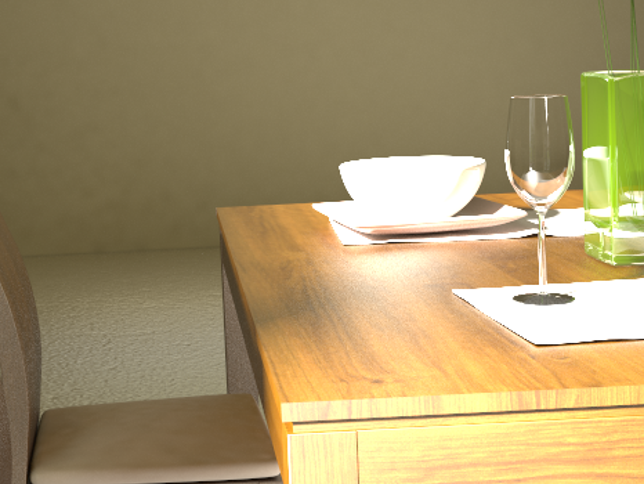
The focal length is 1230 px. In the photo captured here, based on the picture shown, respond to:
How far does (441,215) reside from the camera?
77.2 inches

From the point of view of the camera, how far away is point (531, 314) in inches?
53.6

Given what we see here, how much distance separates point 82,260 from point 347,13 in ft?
6.79

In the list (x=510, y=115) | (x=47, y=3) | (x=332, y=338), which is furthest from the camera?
(x=47, y=3)

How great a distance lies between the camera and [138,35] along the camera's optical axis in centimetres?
689

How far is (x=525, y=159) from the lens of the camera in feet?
4.54

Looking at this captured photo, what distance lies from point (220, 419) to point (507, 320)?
85 centimetres

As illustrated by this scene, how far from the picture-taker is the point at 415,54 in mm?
7106

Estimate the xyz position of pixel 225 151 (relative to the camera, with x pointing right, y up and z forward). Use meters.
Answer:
(-0.55, 0.52, 7.05)

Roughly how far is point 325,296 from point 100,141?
563 centimetres

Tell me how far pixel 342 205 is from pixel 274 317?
753mm

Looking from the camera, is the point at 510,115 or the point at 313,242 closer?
the point at 510,115

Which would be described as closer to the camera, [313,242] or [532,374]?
[532,374]

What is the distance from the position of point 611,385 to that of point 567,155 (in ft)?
1.20

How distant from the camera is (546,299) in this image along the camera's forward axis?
1421mm

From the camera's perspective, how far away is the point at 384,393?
1078 millimetres

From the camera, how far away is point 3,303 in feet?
5.96

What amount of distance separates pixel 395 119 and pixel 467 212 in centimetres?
511

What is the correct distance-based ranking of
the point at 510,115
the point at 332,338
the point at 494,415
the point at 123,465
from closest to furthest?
the point at 494,415, the point at 332,338, the point at 510,115, the point at 123,465

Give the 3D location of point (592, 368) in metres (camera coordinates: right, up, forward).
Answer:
(0.24, -0.11, 1.15)

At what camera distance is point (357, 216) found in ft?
6.87

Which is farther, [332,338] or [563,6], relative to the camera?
[563,6]

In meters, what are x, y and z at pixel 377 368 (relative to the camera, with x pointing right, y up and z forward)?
(0.05, -0.12, 1.16)
